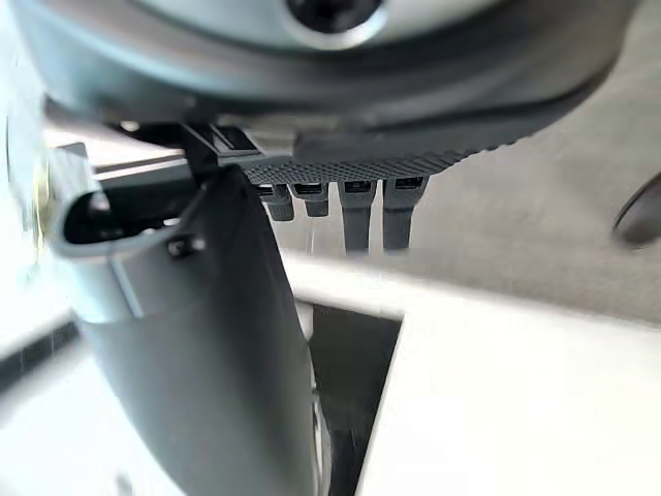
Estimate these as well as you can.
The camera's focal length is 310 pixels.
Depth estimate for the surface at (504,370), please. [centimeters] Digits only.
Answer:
43.0
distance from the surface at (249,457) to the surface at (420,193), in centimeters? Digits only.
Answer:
10.2
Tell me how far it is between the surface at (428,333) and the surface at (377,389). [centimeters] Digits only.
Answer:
14.6
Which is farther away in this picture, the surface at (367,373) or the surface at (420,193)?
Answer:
surface at (367,373)
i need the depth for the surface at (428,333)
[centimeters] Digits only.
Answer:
49.6
